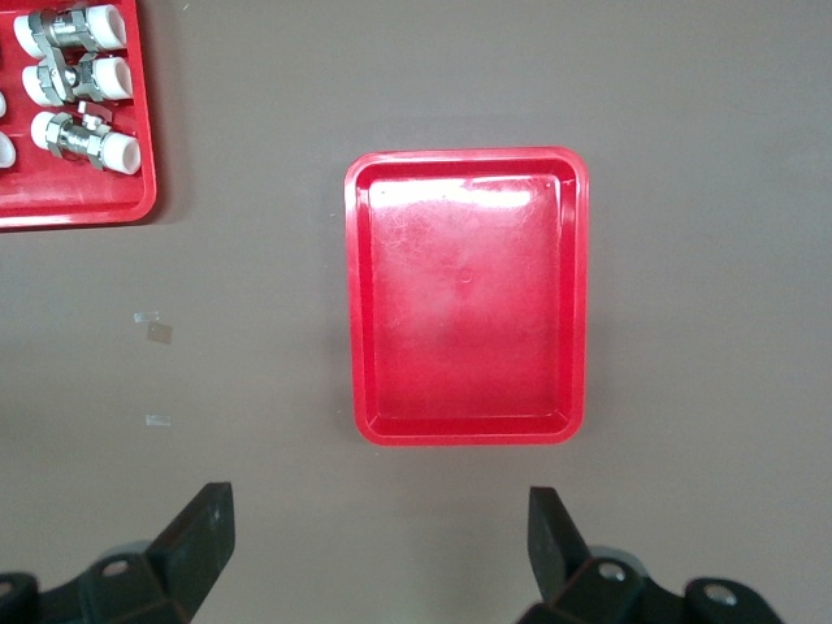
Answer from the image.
### the red tray at [466, 239], width
Answer in cm. Just the number.
26.1

